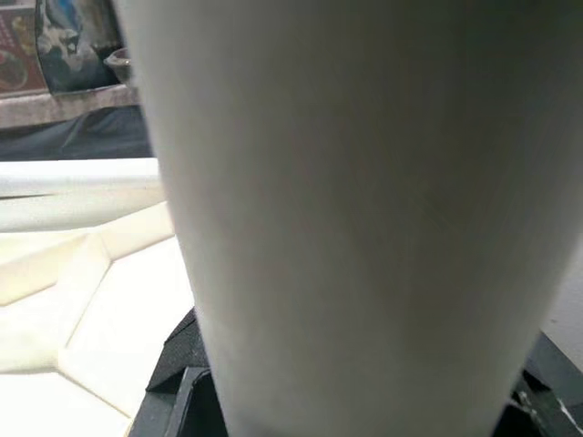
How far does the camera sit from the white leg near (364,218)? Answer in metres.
0.042 metres
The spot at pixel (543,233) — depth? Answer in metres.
0.046 metres
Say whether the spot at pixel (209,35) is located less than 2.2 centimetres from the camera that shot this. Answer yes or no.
No
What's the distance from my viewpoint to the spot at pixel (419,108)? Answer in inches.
1.4 inches
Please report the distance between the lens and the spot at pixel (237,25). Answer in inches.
1.4 inches
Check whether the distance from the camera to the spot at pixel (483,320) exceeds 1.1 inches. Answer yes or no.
Yes
